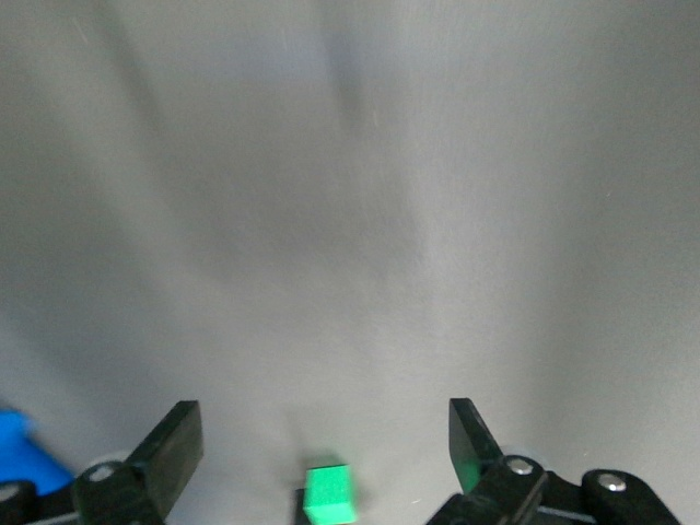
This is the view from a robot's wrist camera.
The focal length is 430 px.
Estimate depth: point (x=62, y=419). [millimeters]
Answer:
~348 mm.
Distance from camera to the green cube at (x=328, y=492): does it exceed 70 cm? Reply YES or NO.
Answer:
NO.
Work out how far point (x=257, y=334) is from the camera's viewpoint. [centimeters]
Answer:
~29.5 cm.
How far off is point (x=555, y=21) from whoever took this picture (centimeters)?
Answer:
~18.7 cm.
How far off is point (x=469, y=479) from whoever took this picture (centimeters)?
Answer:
~12.2 cm.
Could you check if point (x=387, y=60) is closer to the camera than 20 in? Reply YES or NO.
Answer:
YES.
